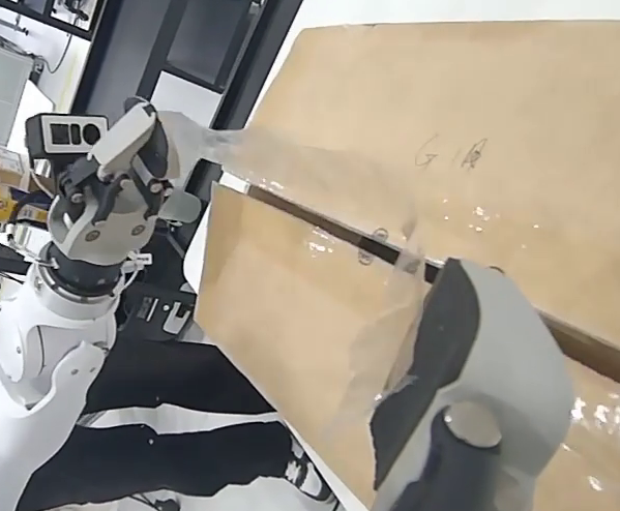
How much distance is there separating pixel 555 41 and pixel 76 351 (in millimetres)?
396

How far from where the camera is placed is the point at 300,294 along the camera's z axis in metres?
0.310

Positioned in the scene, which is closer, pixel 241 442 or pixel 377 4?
pixel 377 4

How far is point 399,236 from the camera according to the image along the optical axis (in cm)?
26.6

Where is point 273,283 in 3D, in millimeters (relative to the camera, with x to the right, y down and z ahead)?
(-23, 20, 331)

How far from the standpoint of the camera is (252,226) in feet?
1.149

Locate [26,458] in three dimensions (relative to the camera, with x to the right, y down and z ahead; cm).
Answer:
(-26.3, 19.5, 43.6)

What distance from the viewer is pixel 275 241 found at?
331 millimetres

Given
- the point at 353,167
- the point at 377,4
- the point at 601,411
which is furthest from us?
the point at 377,4

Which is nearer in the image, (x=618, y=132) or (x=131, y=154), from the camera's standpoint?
(x=618, y=132)

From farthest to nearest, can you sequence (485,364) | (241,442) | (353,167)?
(241,442) → (353,167) → (485,364)

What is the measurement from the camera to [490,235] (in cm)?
23.2

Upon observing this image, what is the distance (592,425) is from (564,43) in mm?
154

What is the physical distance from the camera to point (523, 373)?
91 mm

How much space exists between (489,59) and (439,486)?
0.227 m

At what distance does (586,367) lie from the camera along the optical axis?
202 millimetres

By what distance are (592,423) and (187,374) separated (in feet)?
3.034

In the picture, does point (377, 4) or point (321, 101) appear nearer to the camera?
point (321, 101)

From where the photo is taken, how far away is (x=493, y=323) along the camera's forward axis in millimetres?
95

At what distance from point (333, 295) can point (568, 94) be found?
14.6cm

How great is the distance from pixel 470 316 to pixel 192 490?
1.082 meters

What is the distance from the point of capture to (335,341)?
0.286 meters

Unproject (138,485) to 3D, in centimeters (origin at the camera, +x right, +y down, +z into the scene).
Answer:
(-32.7, 45.0, 93.9)
